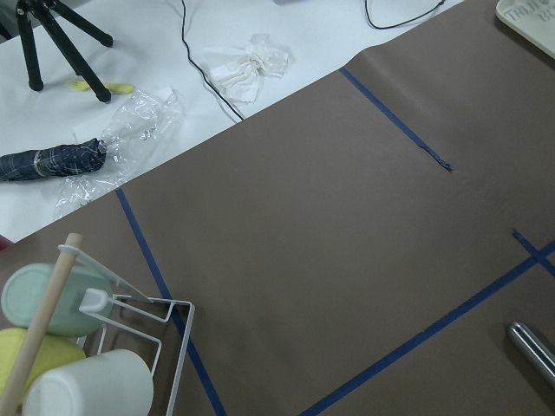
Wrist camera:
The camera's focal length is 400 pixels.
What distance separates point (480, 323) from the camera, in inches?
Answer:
About 18 inches
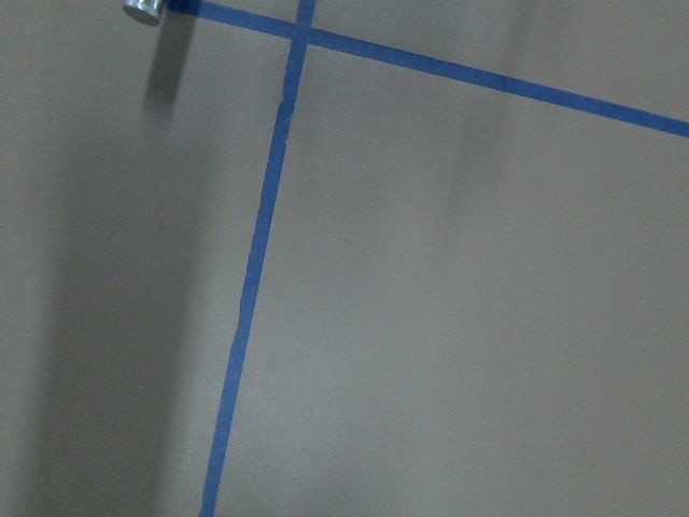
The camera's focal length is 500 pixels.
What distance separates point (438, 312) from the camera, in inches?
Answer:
About 13 inches
